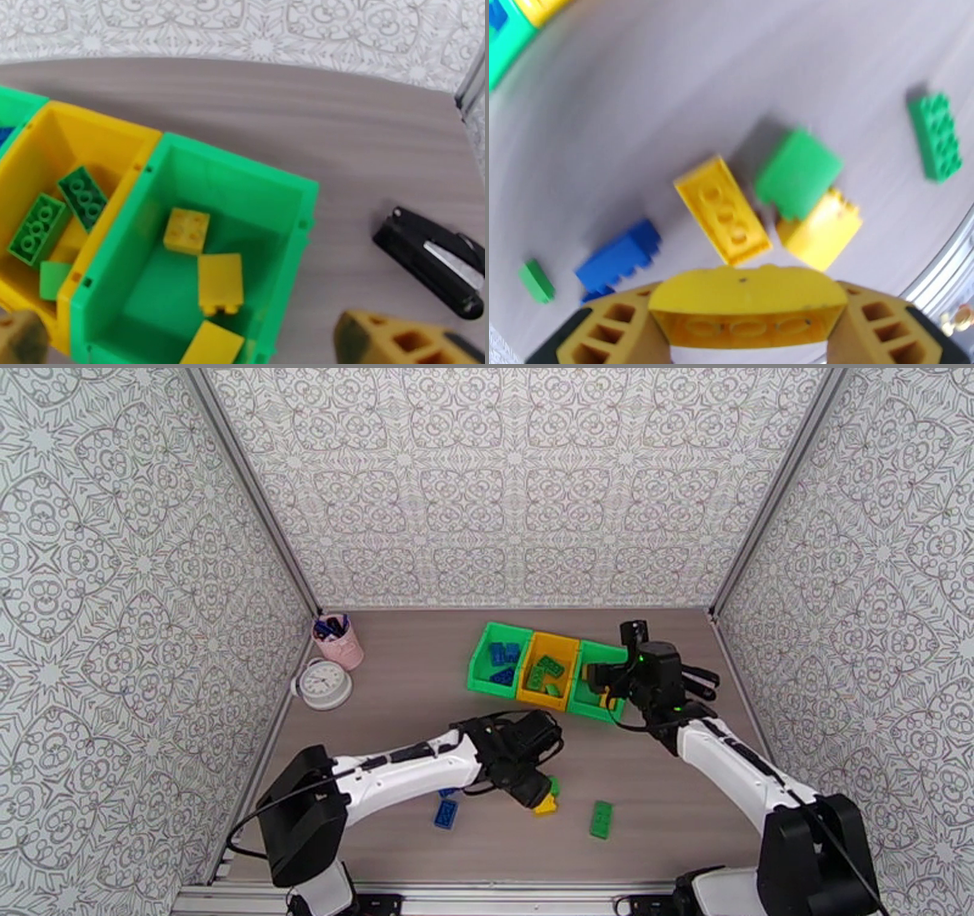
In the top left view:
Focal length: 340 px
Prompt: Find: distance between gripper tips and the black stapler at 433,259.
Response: roughly 25.2 centimeters

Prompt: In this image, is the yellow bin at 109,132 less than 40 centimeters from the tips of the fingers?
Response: yep

